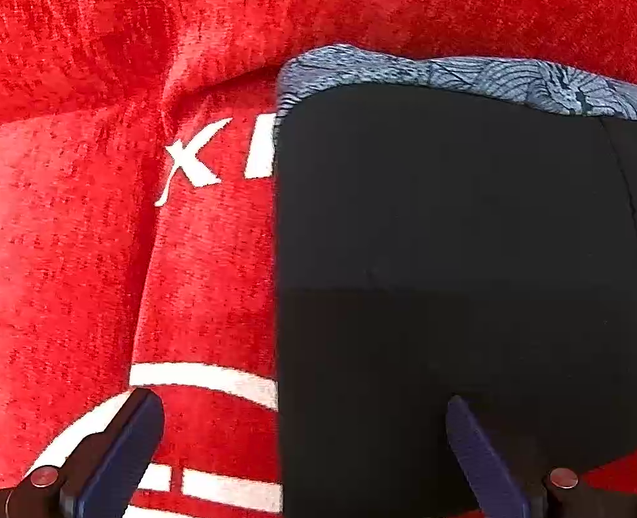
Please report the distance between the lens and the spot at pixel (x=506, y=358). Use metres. 0.132 m
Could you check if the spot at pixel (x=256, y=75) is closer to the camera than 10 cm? nope
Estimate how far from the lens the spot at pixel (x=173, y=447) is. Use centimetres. 20.5 cm
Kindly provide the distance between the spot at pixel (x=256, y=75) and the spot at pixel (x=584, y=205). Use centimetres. 21.8 cm
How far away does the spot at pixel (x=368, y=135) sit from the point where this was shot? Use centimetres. 15.6 cm
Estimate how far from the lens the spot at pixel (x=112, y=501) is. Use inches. 2.8 in
